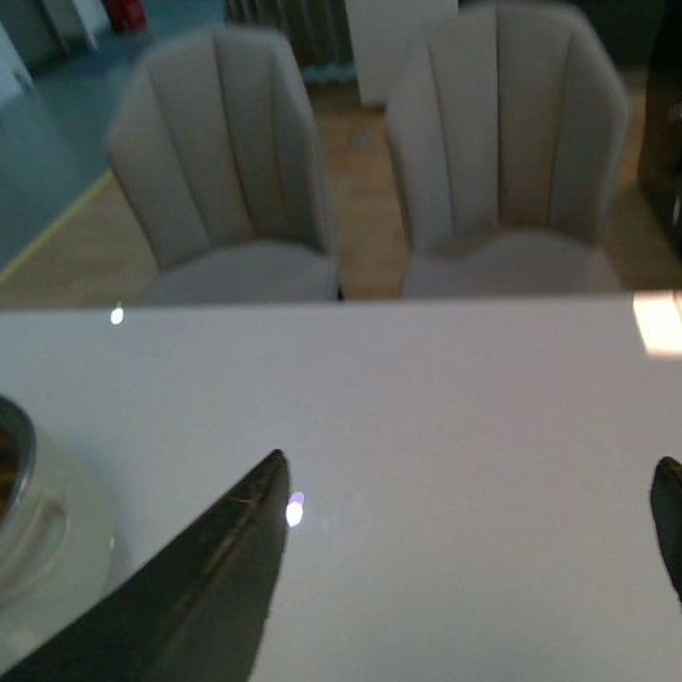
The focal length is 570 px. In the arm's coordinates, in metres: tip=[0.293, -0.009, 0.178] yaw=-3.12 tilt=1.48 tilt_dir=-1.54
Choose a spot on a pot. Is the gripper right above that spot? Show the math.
Pot: at (12, 533)
Where the gripper would land: below the image
Error right in the image ≈ -0.290 m
Error up in the image ≈ 0.149 m
Image right, in the arm's axes = (cos(yaw), sin(yaw)) = (cos(-3.12), sin(-3.12)) = (-1.000, -0.022)
Image up, in the arm's axes = (-sin(yaw), cos(yaw)) = (0.022, -1.000)
Move = error right × image right + error up × image up = -0.290 × (-1.000, -0.022) + 0.149 × (0.022, -1.000) = (0.293, -0.143) m
Target = tip + move = (0.293, -0.009) + (0.293, -0.143) = (0.586, -0.152) m
Length of the move = √(0.293² + (-0.143)²) = 0.326 m
Lined up (within 0.02 m)? 0.326 ≥ 0.02, so no
